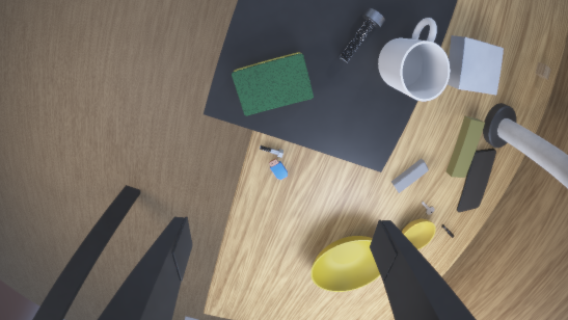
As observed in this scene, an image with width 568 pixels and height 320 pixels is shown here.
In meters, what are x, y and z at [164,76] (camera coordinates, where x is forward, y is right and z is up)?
(1.226, -0.614, 0.430)

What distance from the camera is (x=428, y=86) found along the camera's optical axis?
1.114 feet

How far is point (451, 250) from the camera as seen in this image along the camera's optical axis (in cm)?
58.1

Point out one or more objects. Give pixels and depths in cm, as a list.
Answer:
- bowl (345,265): 55.9 cm
- bolt (272,151): 41.6 cm
- block (410,176): 44.5 cm
- mug (417,65): 36.4 cm
- sponge (272,83): 34.7 cm
- box (475,64): 33.0 cm

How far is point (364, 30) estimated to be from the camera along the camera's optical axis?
0.32 metres

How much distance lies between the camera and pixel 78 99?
1.23 meters

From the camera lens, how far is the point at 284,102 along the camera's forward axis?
360 millimetres

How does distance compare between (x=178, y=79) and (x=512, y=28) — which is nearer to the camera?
(x=512, y=28)

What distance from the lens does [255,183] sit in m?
0.45

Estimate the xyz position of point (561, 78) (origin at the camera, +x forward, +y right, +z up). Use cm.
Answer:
(39.6, 72.8, 19.7)

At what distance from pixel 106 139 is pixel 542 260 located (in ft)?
6.53

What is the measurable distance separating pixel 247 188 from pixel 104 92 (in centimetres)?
130.3

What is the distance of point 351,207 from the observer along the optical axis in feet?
1.60

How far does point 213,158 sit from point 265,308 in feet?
3.20

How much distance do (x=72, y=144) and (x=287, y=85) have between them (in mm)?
1733

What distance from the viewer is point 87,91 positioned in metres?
1.22

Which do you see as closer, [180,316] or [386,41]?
[386,41]

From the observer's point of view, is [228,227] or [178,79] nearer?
[228,227]
